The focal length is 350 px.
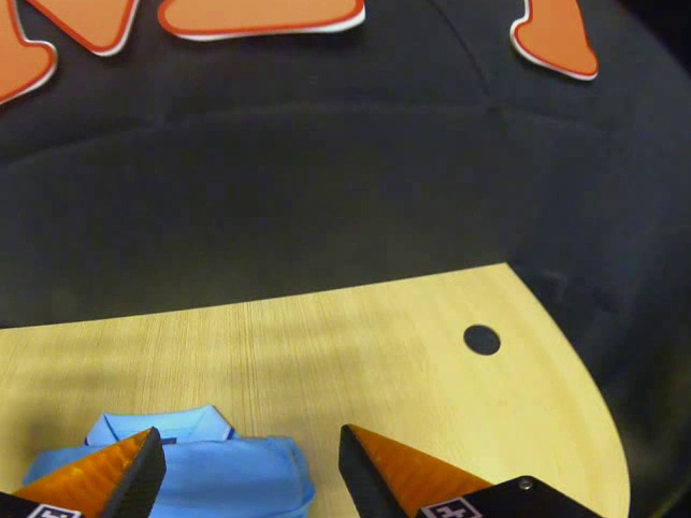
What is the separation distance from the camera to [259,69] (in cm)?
22.8

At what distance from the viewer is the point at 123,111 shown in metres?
0.212

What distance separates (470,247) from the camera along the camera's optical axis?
19.33 inches

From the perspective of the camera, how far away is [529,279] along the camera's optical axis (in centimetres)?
53.7

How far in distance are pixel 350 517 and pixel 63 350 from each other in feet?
1.531

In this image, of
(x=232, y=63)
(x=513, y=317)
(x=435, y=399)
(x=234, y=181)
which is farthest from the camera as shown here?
(x=513, y=317)

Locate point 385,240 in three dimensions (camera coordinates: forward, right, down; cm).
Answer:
(42.6, 5.0, -2.6)

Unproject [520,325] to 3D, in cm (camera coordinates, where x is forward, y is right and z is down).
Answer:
(45.3, 26.6, 9.9)

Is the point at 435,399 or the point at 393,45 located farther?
the point at 435,399

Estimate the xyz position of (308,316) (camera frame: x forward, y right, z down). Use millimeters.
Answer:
(461, -48, 89)

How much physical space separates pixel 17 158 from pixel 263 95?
242mm

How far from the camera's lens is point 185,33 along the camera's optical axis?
17.7 cm

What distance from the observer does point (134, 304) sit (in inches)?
15.90

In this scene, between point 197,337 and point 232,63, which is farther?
point 197,337

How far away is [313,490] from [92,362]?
0.350m

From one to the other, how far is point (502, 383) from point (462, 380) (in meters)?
0.056

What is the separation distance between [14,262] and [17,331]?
0.688ft

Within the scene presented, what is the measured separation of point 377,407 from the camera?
0.341 m

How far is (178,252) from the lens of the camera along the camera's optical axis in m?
0.354

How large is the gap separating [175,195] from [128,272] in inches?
5.86

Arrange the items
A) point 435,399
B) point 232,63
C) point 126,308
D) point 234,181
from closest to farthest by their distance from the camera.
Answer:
1. point 232,63
2. point 234,181
3. point 435,399
4. point 126,308

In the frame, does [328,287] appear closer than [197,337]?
No

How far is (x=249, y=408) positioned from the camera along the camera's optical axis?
0.328 meters
